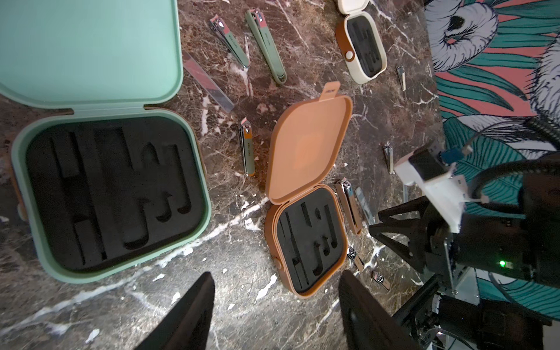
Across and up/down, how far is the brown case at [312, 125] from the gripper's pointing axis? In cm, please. right by 3.5, then up by 3.9
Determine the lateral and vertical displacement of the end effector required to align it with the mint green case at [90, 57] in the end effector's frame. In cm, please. left by 12.2, then up by 9.2
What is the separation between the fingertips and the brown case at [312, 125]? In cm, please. 13.1
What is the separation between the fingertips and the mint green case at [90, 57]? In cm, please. 17.5
